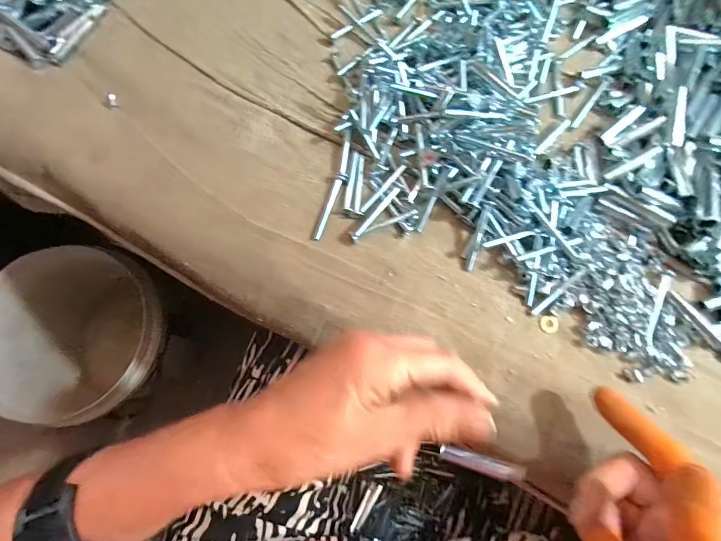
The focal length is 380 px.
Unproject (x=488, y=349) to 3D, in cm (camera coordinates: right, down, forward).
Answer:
(9.6, 5.9, 28.4)

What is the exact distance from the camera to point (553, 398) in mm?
277

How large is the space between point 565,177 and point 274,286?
251 mm

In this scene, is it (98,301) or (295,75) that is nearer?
(295,75)

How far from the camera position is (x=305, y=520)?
352 mm

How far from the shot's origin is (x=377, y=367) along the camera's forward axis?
7.67 inches

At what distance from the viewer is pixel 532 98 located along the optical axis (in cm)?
33.2

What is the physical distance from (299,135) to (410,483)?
1.336ft

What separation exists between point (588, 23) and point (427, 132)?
201 millimetres

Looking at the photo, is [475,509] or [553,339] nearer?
[553,339]

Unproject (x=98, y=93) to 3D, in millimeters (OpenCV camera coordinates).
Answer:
(-235, -160, 342)

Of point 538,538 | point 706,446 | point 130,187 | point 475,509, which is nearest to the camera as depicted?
point 706,446

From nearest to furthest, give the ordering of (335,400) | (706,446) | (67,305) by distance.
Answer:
(335,400)
(706,446)
(67,305)

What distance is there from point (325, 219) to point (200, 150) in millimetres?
125

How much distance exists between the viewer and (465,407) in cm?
19.9

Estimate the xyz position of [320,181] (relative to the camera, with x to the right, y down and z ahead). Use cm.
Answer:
(-3.3, -7.5, 31.9)

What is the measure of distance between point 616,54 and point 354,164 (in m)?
0.26

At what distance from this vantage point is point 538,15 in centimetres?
34.7

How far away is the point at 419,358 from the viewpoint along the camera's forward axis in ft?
0.66

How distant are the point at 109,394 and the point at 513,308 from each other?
1.804 ft

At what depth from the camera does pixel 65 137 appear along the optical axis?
1.084 ft

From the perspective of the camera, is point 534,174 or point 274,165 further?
point 274,165

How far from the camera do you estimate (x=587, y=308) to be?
285 millimetres
